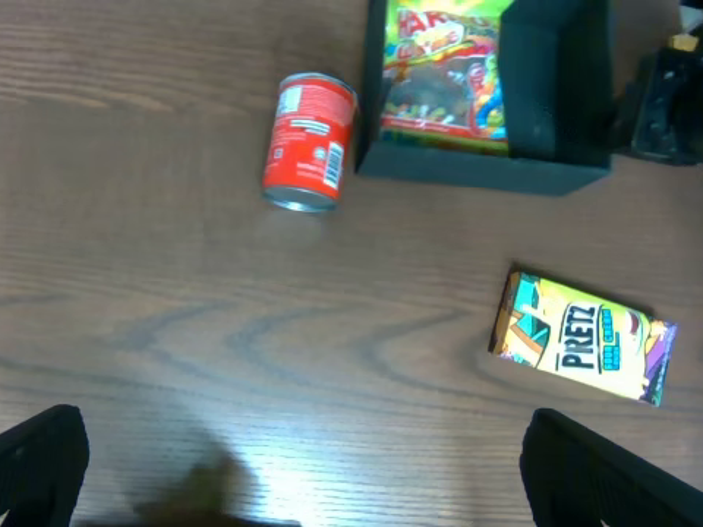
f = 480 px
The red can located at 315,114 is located 33.5 centimetres from the end effector's fingertips.
